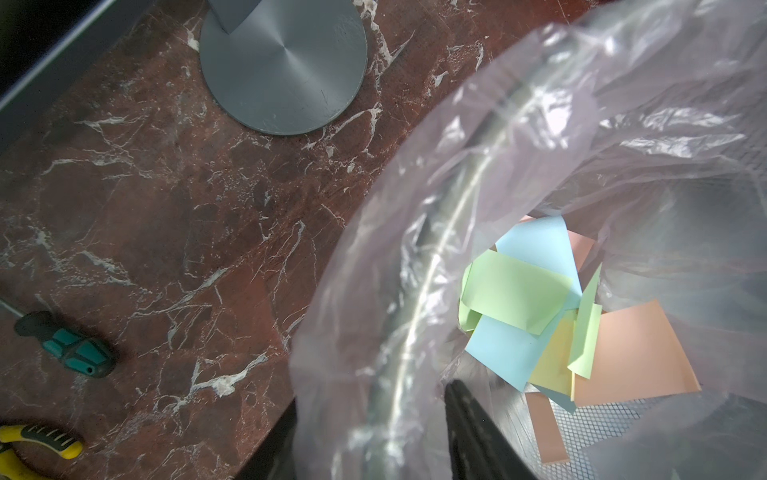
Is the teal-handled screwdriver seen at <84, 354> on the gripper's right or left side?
left
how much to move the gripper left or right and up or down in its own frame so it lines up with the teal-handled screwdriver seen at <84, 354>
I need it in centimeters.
30.7 left; 13.5 down
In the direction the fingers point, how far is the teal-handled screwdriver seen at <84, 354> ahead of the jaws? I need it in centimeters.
13.3
